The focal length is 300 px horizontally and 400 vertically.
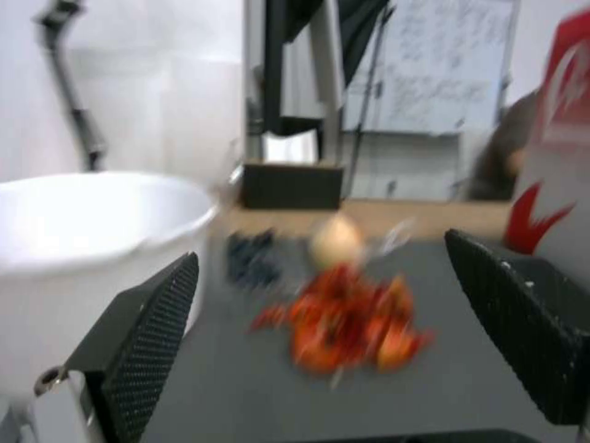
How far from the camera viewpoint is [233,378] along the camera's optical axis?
0.22 m

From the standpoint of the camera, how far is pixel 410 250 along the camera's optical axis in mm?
433

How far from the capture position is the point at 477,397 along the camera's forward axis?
21.2 centimetres

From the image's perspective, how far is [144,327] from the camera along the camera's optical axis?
0.265 ft

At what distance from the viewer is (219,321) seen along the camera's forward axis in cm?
27.6

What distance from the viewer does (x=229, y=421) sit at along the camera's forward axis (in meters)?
0.19

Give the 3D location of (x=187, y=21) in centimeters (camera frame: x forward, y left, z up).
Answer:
(64.8, 23.0, 33.0)

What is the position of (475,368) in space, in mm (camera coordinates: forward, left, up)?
(235, -144, -86)

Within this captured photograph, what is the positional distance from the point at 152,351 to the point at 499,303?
0.10m

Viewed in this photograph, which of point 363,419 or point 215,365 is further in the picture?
point 215,365

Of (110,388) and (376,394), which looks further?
(376,394)

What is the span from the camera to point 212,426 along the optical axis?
189mm

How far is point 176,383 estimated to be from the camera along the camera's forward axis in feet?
0.71

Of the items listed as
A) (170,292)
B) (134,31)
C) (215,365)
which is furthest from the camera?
(134,31)

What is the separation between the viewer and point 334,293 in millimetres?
294

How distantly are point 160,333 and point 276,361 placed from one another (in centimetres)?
16.1

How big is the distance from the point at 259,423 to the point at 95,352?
0.14 metres

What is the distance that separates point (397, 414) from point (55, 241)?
0.36 m

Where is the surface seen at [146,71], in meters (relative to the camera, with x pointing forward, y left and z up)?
(0.660, 0.325, 0.253)

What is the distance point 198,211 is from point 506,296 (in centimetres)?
32.6

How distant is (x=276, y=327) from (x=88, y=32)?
67.0 cm

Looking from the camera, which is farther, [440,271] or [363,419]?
[440,271]

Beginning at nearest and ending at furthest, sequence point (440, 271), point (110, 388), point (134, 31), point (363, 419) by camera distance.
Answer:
point (110, 388), point (363, 419), point (440, 271), point (134, 31)
